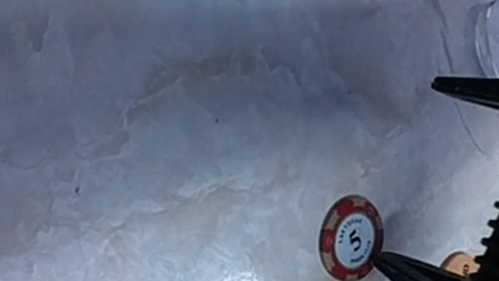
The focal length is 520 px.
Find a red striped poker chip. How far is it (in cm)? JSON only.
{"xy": [354, 230], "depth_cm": 23.2}
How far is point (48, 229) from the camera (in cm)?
14.6
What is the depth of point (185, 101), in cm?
18.5
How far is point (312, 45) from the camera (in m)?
0.228
